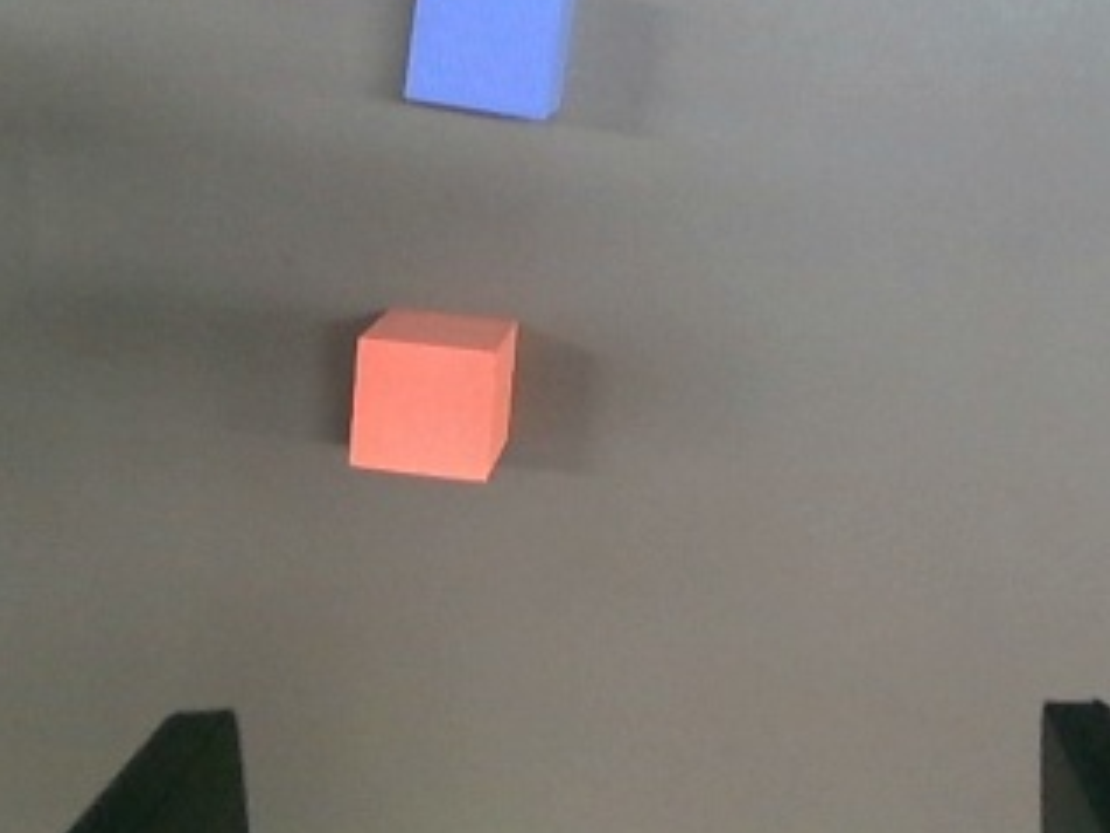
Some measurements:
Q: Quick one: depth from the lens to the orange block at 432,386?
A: 59.4 centimetres
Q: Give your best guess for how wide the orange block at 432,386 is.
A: 6.7 centimetres
